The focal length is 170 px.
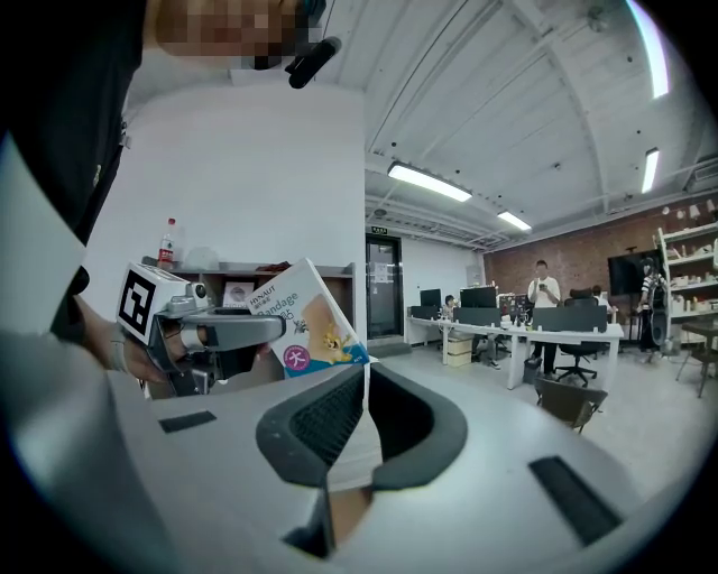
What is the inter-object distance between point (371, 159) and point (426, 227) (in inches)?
96.73

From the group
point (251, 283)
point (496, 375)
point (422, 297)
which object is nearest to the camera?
point (251, 283)

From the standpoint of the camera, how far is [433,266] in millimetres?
4143

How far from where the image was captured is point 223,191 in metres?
0.624

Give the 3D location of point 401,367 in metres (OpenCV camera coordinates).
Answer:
(0.681, 1.434, 2.693)

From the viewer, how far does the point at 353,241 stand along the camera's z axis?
81.4cm

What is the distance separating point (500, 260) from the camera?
4010mm

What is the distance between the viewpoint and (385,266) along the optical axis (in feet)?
12.517

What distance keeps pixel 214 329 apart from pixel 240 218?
2.478 ft

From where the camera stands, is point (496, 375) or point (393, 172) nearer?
point (393, 172)

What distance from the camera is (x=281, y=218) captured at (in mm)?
709

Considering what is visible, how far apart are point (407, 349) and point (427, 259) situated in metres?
2.239

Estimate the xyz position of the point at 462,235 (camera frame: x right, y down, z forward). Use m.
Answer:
(2.677, -1.259, 4.005)

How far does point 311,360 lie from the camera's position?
153 mm

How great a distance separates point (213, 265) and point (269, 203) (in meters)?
0.373

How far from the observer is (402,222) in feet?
12.022

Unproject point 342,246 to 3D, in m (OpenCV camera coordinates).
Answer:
(-0.088, -0.179, 0.793)

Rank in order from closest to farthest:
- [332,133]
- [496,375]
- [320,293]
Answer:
[320,293] → [332,133] → [496,375]

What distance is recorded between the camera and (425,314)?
3.207m

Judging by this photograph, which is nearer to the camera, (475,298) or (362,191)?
(362,191)

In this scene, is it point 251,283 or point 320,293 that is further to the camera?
point 251,283

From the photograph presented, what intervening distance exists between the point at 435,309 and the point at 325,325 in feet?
10.394

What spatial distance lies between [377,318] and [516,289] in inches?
148.32
